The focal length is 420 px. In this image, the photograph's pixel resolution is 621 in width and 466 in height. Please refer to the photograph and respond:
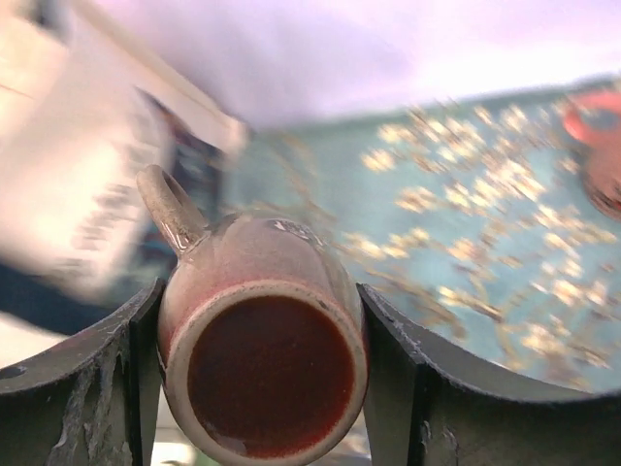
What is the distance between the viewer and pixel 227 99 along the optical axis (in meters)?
0.455

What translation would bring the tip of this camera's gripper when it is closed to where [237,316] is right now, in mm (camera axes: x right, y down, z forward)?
(0, -3, -57)

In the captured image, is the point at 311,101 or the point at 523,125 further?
the point at 311,101

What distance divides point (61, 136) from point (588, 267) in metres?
0.357

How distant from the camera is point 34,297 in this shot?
236 mm

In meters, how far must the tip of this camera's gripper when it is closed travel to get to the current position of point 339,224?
0.250

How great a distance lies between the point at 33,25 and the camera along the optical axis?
21.9 cm

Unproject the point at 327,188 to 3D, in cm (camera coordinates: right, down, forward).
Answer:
(1.6, -4.3, 41.0)

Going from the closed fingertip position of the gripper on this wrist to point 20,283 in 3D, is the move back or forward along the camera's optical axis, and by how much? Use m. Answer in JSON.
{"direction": "forward", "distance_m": 0.081}

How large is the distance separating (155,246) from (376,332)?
22.4 centimetres

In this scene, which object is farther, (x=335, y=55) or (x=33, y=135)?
(x=335, y=55)

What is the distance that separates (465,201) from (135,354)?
1.038 ft

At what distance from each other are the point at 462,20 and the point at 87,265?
1.112 ft

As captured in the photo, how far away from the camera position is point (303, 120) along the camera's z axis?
44.9 centimetres

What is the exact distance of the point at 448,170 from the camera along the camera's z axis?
372 millimetres

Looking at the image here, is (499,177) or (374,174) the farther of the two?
(374,174)

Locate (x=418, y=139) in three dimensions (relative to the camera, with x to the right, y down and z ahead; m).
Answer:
(0.098, -0.086, 0.393)

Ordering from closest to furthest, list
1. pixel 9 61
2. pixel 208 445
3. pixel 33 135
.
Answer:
pixel 208 445 < pixel 33 135 < pixel 9 61

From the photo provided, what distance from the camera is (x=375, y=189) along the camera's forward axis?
0.391 m

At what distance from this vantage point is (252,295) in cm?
9.0

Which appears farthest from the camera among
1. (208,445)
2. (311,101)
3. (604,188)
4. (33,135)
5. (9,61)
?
(311,101)

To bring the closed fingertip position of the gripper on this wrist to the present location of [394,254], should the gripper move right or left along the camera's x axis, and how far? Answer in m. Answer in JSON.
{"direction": "right", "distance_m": 0.087}

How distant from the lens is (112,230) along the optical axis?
0.874ft

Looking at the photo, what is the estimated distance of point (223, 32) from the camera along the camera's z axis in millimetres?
368

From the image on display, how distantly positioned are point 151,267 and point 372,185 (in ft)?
0.684

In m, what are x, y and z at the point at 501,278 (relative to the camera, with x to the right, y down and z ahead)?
(0.144, 0.034, 0.329)

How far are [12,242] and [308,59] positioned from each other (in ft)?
0.958
